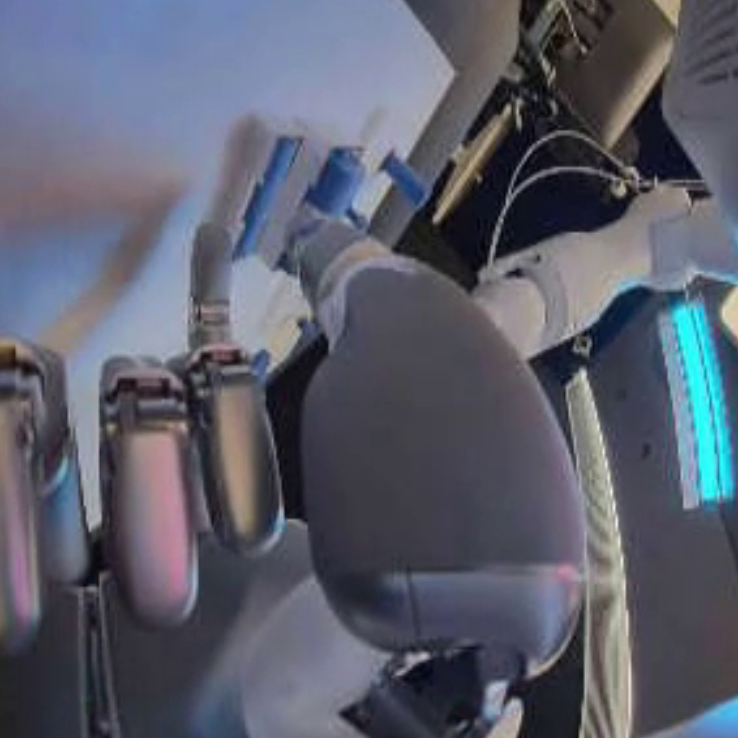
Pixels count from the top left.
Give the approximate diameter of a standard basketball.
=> About 24 cm
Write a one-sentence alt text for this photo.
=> A close-up view of a grey robotic hand with mechanical parts around it.
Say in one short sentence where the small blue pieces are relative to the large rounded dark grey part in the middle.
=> The small blue pieces are above the large rounded dark grey part.
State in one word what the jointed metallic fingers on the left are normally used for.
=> Grasping
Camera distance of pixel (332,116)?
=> 6.2 inches
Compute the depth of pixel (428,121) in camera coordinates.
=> 12.8 inches
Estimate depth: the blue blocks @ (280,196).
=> 5.6 inches
